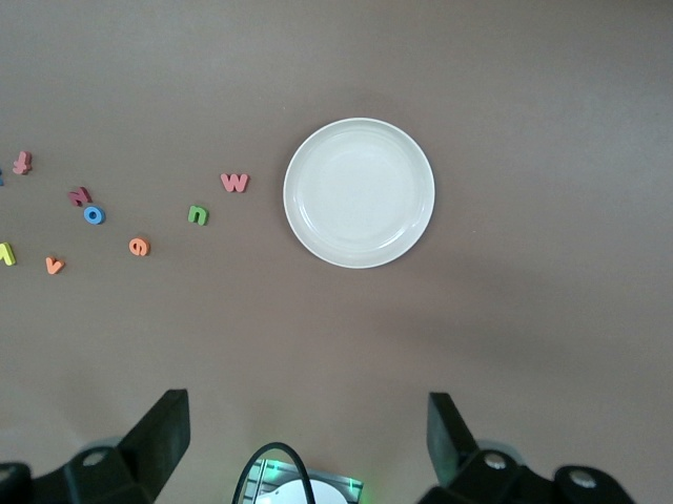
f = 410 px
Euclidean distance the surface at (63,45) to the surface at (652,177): 792mm
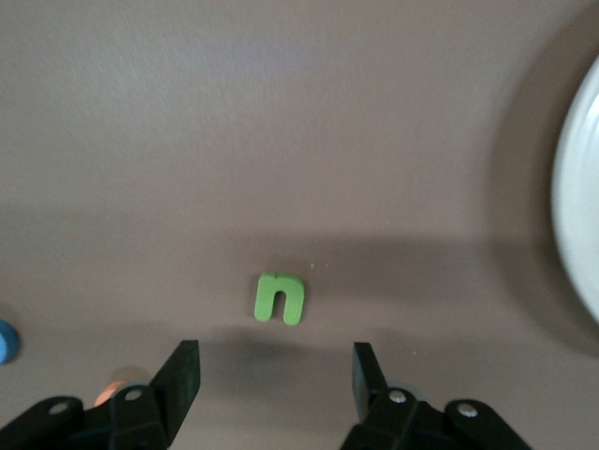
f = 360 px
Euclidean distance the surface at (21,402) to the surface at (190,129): 171mm
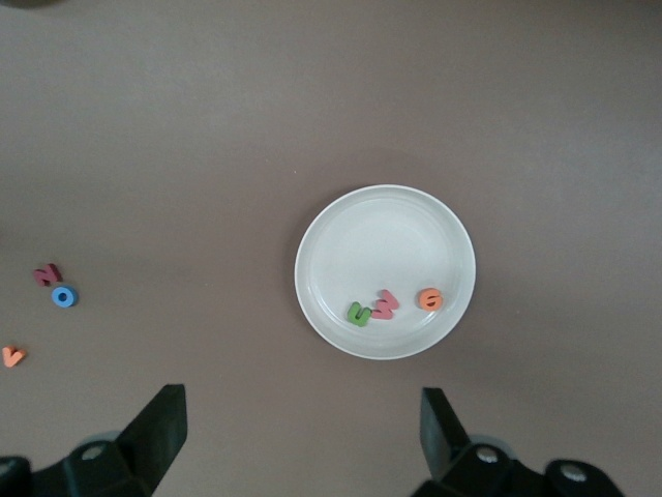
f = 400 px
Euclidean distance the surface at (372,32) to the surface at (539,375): 441mm
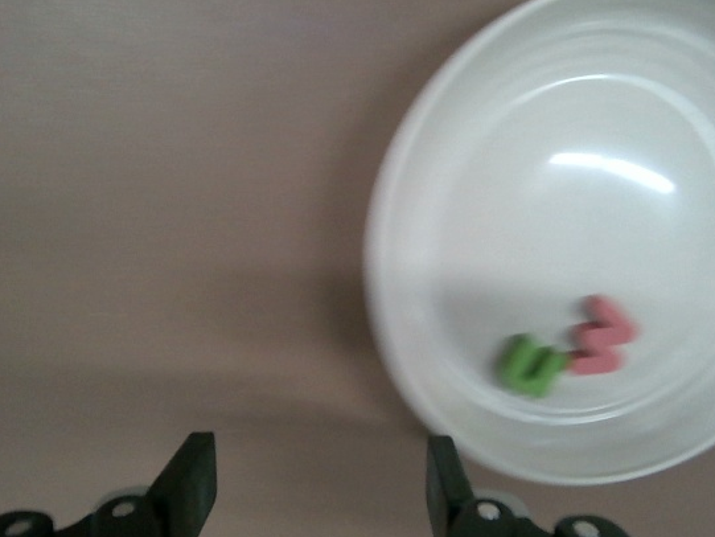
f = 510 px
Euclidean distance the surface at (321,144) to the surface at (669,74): 141mm
